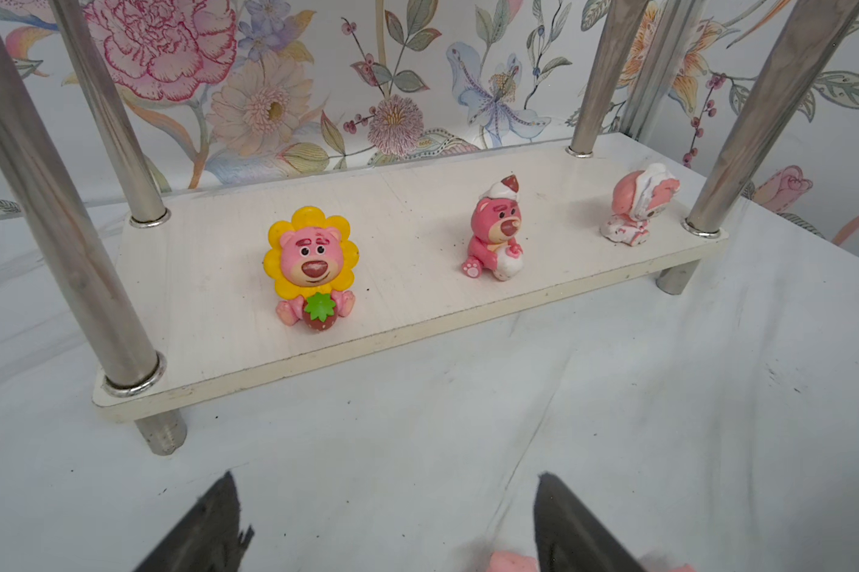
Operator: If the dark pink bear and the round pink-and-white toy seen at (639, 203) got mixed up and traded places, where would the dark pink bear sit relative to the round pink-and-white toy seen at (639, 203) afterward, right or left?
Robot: right
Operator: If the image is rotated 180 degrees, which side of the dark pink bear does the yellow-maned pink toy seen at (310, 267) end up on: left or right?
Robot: right
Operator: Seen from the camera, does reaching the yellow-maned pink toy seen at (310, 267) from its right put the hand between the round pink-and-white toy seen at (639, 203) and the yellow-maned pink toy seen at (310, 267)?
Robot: yes
